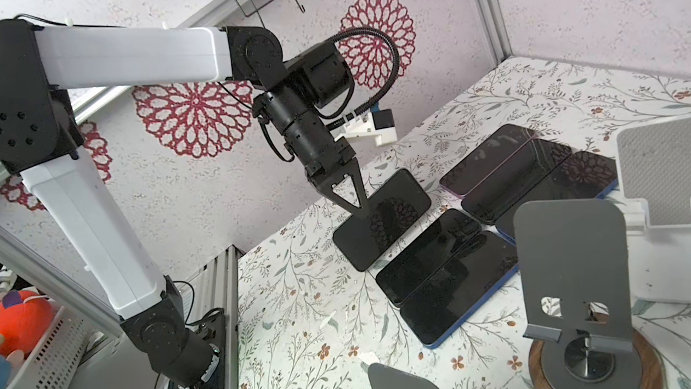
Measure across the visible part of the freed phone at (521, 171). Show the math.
Real size ≈ 15.2 cm
Edge pixels: (472, 216), (554, 142)
Size in pixels = √((554 − 472)² + (216 − 142)²) = 110 px
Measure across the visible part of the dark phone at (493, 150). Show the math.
Real size ≈ 14.8 cm
Edge pixels: (448, 190), (522, 127)
Size in pixels = √((522 − 448)² + (190 − 127)²) = 97 px
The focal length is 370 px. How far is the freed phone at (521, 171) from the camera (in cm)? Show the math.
Depth = focal length × real size ÷ size in pixels = 370 × 15.2 ÷ 110 = 51.1 cm
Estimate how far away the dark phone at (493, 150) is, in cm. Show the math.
Depth = focal length × real size ÷ size in pixels = 370 × 14.8 ÷ 97 = 56.5 cm
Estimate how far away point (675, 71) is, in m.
0.516
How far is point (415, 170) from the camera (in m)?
0.653
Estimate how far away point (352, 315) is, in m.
0.488
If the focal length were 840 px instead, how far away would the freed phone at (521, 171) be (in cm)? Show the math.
Depth = focal length × real size ÷ size in pixels = 840 × 15.2 ÷ 110 = 116.1 cm
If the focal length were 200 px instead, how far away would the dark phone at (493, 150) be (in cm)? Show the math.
Depth = focal length × real size ÷ size in pixels = 200 × 14.8 ÷ 97 = 30.5 cm
